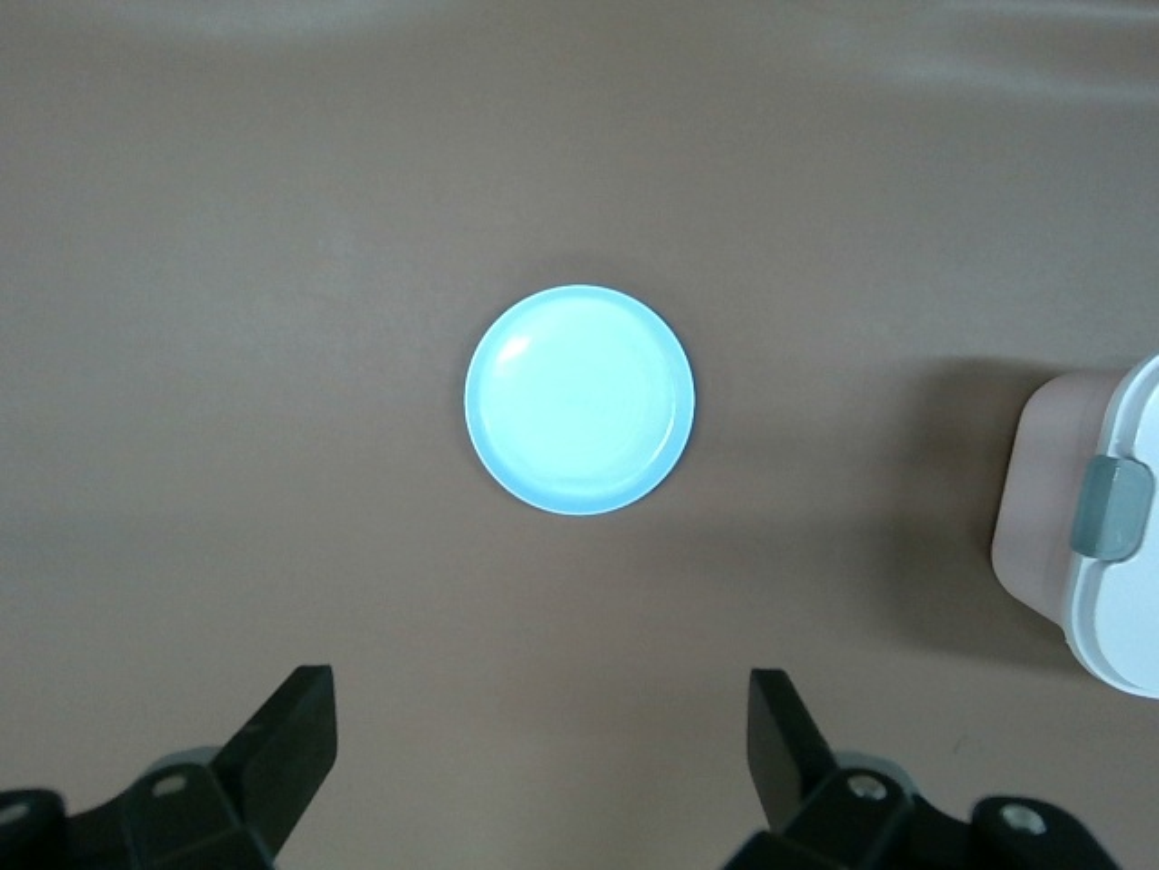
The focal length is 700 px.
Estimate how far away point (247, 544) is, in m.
0.597
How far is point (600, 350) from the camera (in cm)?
57.7
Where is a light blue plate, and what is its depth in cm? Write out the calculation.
Position in the image: (582, 397)
Edge pixels: (466, 399), (694, 399)
Size in pixels = 694 - 466 = 228 px
True size ≈ 18.6 cm
Distance from the camera = focal length × true size / size in pixels = 700 × 18.6 / 228 = 57.1 cm
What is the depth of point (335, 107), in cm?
56.1
